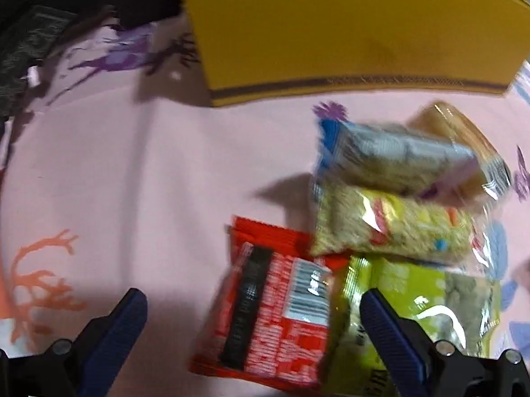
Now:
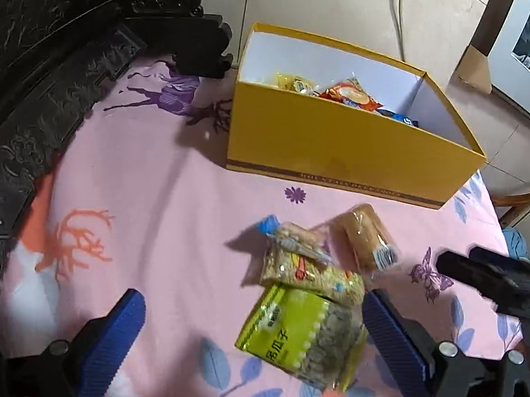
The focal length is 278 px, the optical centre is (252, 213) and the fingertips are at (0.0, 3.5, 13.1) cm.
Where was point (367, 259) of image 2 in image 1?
[466, 186]
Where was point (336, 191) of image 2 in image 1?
[383, 94]
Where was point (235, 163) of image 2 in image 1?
[225, 93]
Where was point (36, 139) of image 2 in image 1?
out of view
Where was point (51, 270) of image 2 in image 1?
[22, 341]
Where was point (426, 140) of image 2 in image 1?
out of view
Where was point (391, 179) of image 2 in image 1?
[451, 58]
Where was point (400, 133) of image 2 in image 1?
out of view
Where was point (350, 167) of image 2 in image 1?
[395, 50]
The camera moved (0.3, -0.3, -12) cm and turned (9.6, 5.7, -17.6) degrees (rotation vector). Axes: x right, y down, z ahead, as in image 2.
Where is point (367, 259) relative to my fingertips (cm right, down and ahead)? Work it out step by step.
Match in image 1: (466, 186)
Lens distortion: too large to triangulate
Estimated depth ≈ 24.8 cm
Right of the camera ≈ 11.1 cm
Down from the camera ≈ 4.5 cm
Offset = (right, down, depth) − fingertips = (11.1, 4.5, 24.8) − (0.0, 3.5, 13.1) = (11.1, 1.0, 11.7) cm
Between the fingers? no
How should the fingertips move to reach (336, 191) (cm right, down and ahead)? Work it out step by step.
Match in image 1: (383, 94)
Lens distortion: too large to triangulate
Estimated depth ≈ 34.1 cm
Right of the camera ≈ 10.7 cm
Down from the camera ≈ -2.8 cm
Offset = (right, down, depth) − fingertips = (10.7, -2.8, 34.1) − (0.0, 3.5, 13.1) = (10.7, -6.3, 21.0) cm
Between the fingers? no
